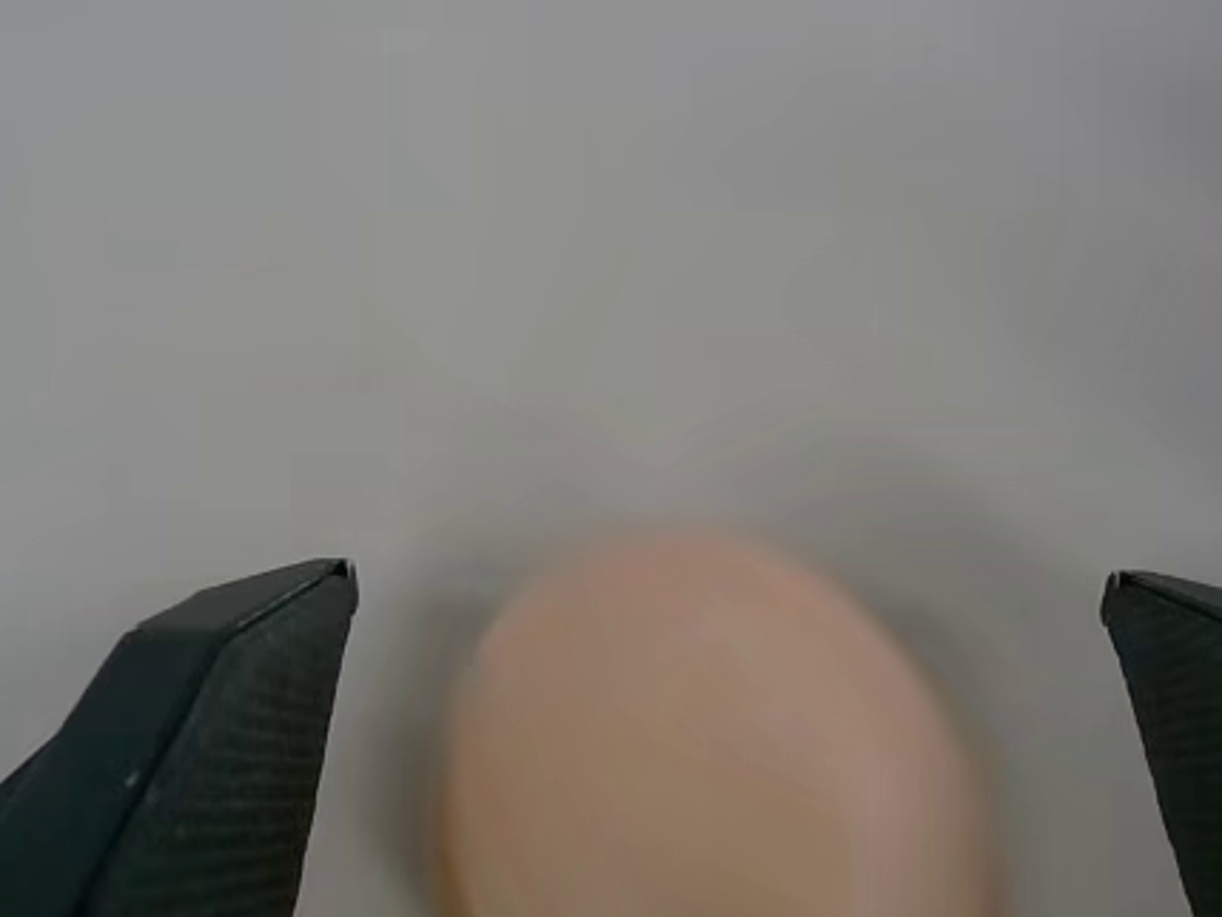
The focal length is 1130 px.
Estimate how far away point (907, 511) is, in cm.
11.9
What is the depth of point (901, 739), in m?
0.087
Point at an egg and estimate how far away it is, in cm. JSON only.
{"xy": [722, 901], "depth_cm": 7.7}
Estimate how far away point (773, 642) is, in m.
0.087
